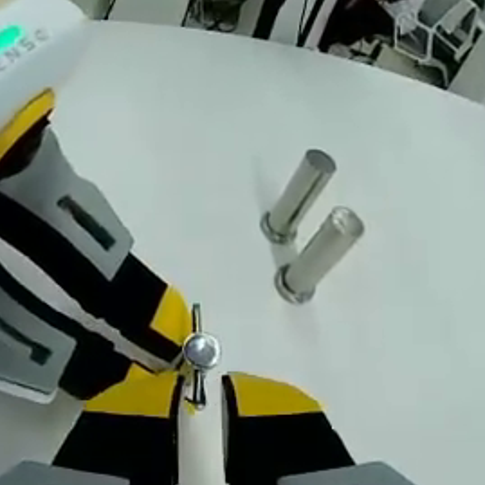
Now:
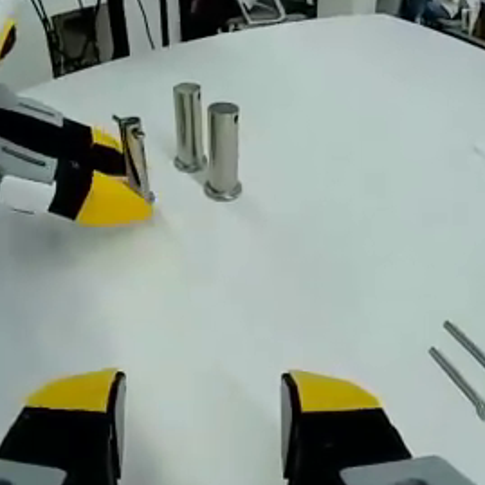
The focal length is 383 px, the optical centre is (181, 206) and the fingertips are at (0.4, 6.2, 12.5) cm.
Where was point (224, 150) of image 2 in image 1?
[321, 259]
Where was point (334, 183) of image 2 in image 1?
[400, 333]
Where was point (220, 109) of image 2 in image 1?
[343, 220]
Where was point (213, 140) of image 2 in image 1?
[319, 246]
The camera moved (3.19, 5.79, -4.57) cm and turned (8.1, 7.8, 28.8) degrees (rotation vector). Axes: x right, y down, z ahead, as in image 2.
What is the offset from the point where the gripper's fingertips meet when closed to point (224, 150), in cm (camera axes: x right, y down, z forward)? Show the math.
Match in image 1: (321, 259)
Lens distortion: small
With the camera's turn undone = (321, 259) rotated by (-8.1, -7.8, -28.8) degrees = (289, 249)
Parallax in y = 249 - 150 = 99 px
Pixels from centre = 249 - 206 = 43 px
Depth = (focal length · move down - pixels from centre · move ahead) / parallax = (383 · 5.79 - 43 · (-4.57)) / 99 = (2217.57 - (-196.51)) / 99 = 2414.08 / 99 = 24.4 cm
Right of the camera = (x - centre x) · depth / focal length = (224 - 181) · 24.4 / 383 = 2.7 cm
Down from the camera = (y - centre y) · depth / focal length = (150 - 206) · 24.4 / 383 = -3.6 cm
From the fingertips = (right, down, depth) - fingertips = (2.7, -3.6, 24.4) - (0.4, 6.2, 12.5) = (2.3, -9.8, 11.9) cm
Between the fingers? no
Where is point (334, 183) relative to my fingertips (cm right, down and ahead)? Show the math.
Match in image 1: (400, 333)
Lens distortion: noticeable, but triangulation still works here
With the camera's turn undone = (400, 333) rotated by (-8.1, -7.8, -28.8) degrees = (388, 275)
Parallax in y = 275 - 183 = 92 px
Pixels from centre = 275 - 206 = 69 px
Depth = (focal length · move down - pixels from centre · move ahead) / parallax = (383 · 5.79 - 69 · (-4.57)) / 92 = (2217.57 - (-315.33)) / 92 = 2532.9 / 92 = 27.5 cm
Right of the camera ≈ 11.7 cm
Down from the camera ≈ -1.8 cm
From the fingertips = (right, down, depth) - fingertips = (11.7, -1.8, 27.5) - (0.4, 6.2, 12.5) = (11.3, -8.0, 15.0) cm
Between the fingers? no
